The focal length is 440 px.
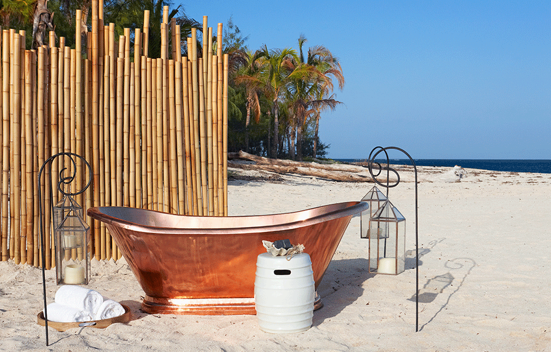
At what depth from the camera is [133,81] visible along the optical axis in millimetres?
3957

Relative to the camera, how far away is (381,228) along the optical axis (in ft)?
11.4

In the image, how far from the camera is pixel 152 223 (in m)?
3.65

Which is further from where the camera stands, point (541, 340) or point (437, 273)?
point (437, 273)

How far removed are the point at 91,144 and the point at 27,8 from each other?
693 cm

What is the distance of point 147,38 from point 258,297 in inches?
108

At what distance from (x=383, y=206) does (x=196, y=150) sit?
6.03 feet

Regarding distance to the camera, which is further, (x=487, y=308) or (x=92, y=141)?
(x=92, y=141)

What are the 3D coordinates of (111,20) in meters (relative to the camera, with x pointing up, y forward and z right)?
(4.69, 13.23, -4.94)

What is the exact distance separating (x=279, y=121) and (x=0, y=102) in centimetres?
2215

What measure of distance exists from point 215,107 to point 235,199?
4.39 meters

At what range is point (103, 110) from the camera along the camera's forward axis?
3.92 meters

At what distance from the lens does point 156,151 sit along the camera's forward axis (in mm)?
3996

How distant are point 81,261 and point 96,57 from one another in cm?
182

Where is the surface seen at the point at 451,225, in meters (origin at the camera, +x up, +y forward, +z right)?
(-0.73, 6.48, 2.59)

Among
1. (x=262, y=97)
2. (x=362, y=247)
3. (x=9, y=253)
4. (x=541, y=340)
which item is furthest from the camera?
(x=262, y=97)

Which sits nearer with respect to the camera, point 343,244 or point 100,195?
point 100,195

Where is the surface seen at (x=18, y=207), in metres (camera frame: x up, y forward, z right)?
(-0.27, 3.71, -2.17)

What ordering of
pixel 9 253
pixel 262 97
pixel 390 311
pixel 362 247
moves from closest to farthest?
pixel 390 311 → pixel 9 253 → pixel 362 247 → pixel 262 97

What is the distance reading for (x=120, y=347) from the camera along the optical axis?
2.37 meters

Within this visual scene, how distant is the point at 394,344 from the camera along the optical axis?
2.49 m

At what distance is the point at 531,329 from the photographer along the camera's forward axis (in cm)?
267

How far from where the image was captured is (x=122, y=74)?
13.0ft
